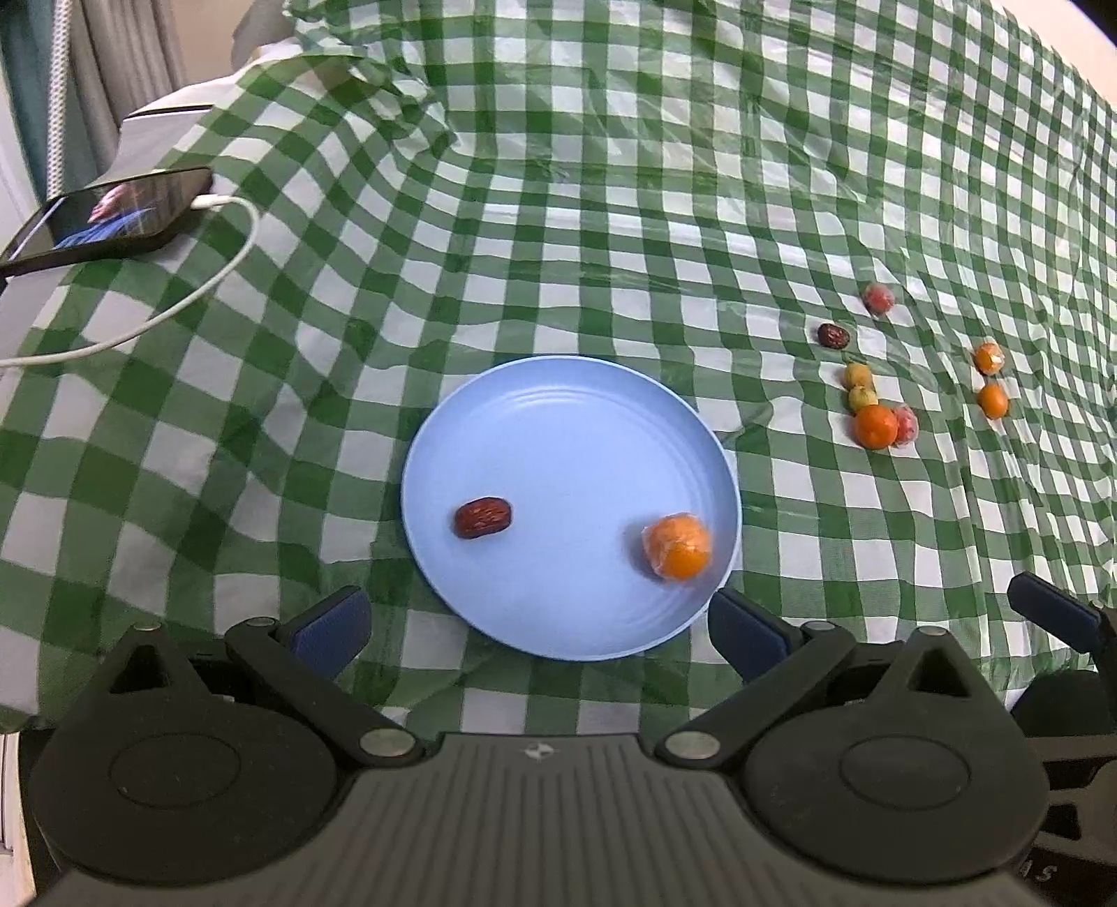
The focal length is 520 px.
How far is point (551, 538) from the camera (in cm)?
30.3
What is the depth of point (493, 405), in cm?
33.7
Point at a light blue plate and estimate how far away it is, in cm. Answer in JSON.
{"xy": [591, 451], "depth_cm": 33.4}
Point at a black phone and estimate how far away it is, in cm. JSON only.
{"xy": [141, 203], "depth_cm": 20.7}
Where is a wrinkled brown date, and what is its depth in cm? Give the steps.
Pixel: (479, 518)
Edge pixels: (453, 524), (511, 509)
Apparent span = sqrt((511 - 453)^2 + (524 - 509)^2) = 60 px
Physical span: about 3.4 cm
Distance from the camera = focal length * physical span / apparent span = 520 * 3.4 / 60 = 29.5 cm
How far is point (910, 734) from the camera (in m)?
0.051
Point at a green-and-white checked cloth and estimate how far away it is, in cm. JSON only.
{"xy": [661, 187], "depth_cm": 50.3}
